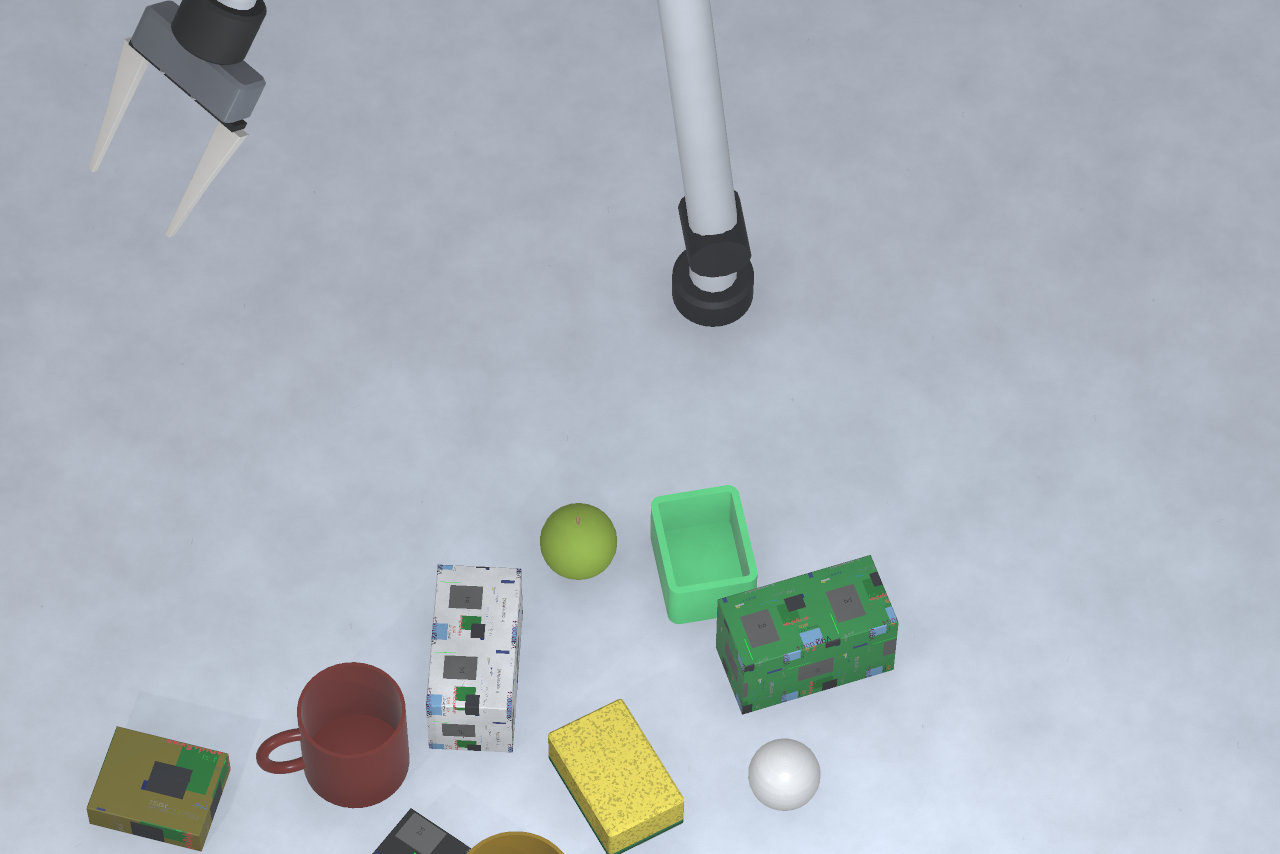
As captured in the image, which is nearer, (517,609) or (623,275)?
(517,609)

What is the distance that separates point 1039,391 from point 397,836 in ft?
2.20

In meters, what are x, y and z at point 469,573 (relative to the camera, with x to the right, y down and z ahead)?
(-0.135, 0.116, 3.789)

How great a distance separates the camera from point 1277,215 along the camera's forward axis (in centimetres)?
405.8

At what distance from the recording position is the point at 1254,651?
3.84 metres

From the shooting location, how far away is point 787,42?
4.15 m

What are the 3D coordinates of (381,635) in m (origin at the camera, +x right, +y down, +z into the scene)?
(-0.207, 0.167, 3.844)

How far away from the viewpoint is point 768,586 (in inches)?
148.71

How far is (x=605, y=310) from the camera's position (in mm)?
4005

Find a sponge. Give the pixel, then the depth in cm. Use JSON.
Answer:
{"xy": [616, 778], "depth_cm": 373.4}

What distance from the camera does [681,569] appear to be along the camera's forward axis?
12.709ft

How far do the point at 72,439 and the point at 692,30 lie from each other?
2.165 feet

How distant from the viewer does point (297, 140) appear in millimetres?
4093

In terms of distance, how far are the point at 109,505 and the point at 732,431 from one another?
0.51 m

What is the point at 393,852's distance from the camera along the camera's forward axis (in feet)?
12.19

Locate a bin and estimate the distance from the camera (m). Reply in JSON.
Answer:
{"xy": [701, 551], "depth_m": 3.882}

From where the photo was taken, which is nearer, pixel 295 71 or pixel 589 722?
pixel 589 722

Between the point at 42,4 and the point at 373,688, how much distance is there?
767 millimetres
